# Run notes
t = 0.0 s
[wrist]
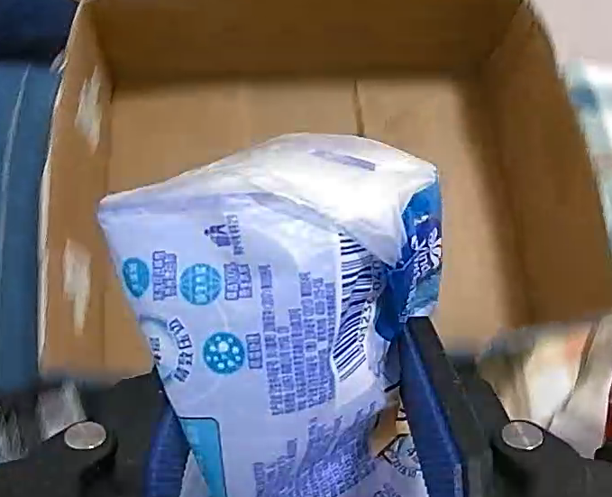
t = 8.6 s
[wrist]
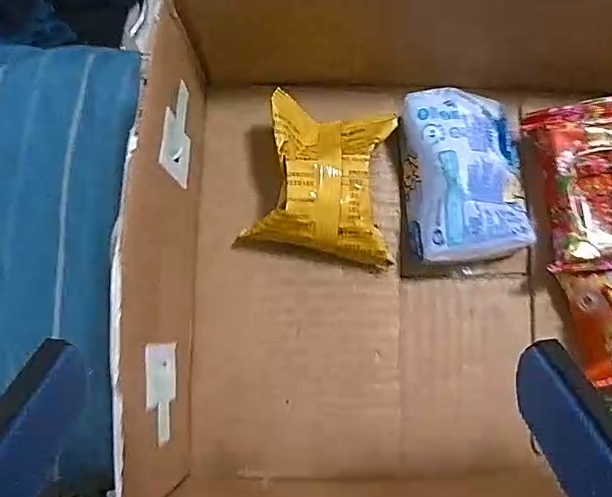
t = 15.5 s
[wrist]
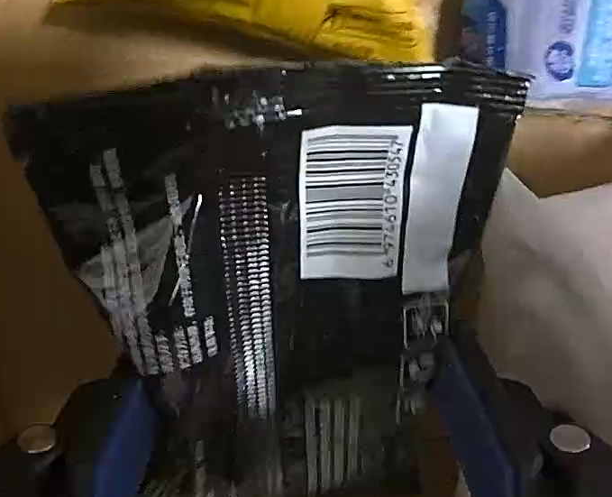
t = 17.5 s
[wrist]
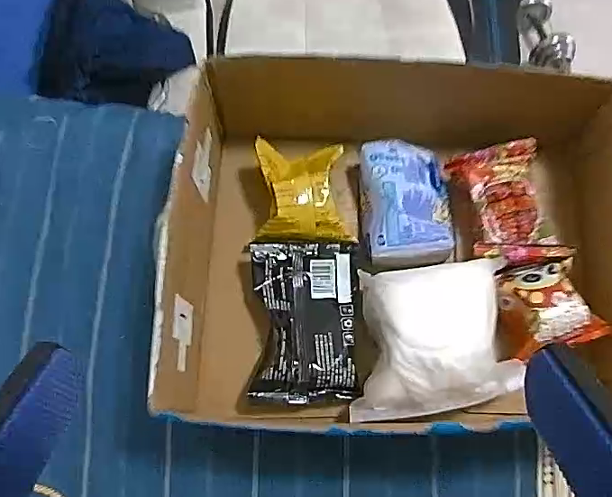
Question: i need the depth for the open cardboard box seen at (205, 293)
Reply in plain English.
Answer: I'd say 0.430 meters.

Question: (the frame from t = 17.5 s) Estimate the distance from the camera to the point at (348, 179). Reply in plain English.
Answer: About 0.461 meters from the camera.

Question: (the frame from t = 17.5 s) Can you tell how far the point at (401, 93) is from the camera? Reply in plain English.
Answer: Around 0.413 meters.

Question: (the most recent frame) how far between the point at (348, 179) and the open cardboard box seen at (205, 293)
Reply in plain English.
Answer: Roughly 0.151 meters in a straight line.

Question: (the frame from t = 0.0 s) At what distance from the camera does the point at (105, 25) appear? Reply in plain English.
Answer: About 0.355 meters.

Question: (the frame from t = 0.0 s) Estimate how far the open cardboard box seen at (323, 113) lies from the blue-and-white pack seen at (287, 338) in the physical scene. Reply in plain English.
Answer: The distance is about 0.365 meters.

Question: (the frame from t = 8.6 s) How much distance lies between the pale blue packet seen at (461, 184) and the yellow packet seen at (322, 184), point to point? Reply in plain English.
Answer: Approximately 0.080 meters.

